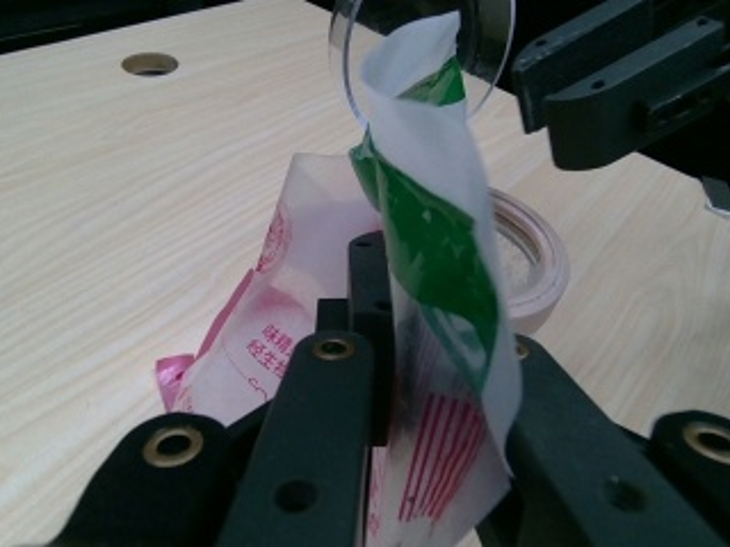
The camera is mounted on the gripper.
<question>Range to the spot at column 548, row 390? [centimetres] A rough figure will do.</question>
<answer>7</answer>
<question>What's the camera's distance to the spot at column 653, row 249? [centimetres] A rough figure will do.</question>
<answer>36</answer>
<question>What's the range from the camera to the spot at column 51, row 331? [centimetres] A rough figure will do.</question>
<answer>25</answer>
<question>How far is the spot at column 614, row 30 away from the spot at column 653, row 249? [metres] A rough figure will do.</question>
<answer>0.26</answer>
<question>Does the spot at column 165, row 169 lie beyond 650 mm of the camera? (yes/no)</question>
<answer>no</answer>
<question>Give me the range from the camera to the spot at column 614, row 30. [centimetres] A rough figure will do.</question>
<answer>15</answer>
